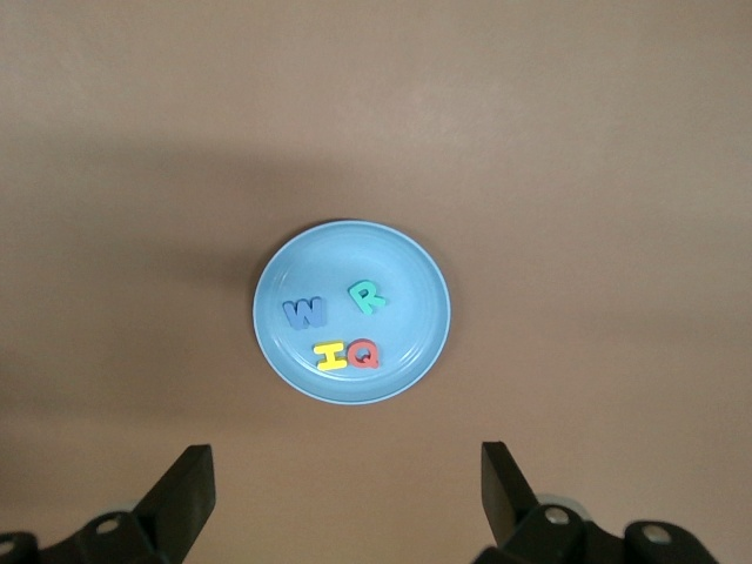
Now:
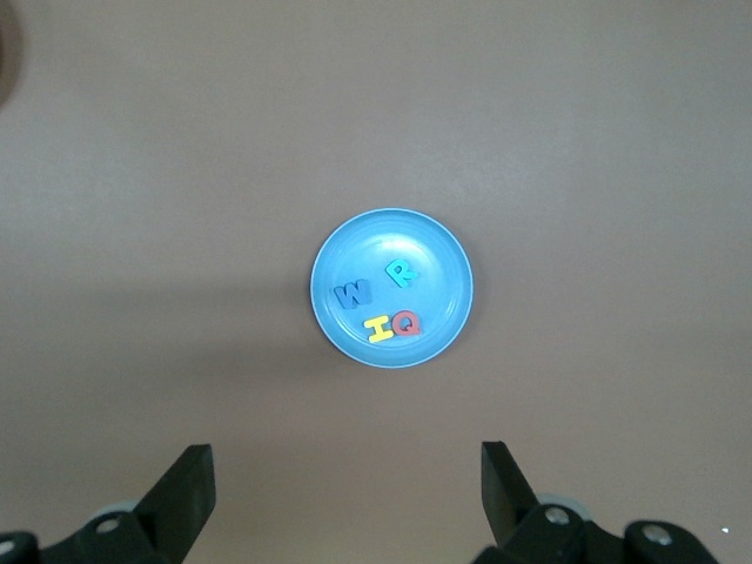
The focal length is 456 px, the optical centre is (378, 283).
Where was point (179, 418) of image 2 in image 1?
[78, 428]
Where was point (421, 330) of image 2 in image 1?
[380, 364]
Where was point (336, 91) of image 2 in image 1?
[315, 53]
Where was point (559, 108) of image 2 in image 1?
[589, 126]
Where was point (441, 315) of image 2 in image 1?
[406, 349]
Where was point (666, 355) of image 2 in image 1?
[638, 415]
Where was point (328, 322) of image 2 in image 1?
[269, 342]
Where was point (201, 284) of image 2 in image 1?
[113, 277]
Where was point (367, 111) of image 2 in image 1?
[351, 87]
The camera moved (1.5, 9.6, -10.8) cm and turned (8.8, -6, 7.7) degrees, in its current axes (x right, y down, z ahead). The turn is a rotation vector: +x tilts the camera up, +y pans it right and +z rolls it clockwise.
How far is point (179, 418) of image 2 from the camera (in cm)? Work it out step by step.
In image 1: (78, 428)
Lens distortion: small
Corrected for the turn = (78, 428) rotated by (-8.8, 6, -7.7) degrees = (151, 535)
Shift in y = 535 − 418 = 117 px
Pixels from centre = 535 − 283 = 252 px
Depth = (focal length × move down − pixels from centre × move ahead) ÷ shift = (456 × 9.6 − 252 × (-10.8)) ÷ 117 = (4377.6 − (-2721.6)) ÷ 117 = 7099.2 ÷ 117 = 60.7 cm
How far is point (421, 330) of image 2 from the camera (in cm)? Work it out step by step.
In image 1: (380, 364)
Lens distortion: small
Corrected for the turn = (380, 364) rotated by (-8.8, 6, -7.7) degrees = (445, 435)
Shift in y = 435 − 330 = 105 px
Pixels from centre = 435 − 283 = 152 px
Depth = (focal length × move down − pixels from centre × move ahead) ÷ shift = (456 × 9.6 − 152 × (-10.8)) ÷ 105 = (4377.6 − (-1641.6)) ÷ 105 = 6019.2 ÷ 105 = 57.3 cm
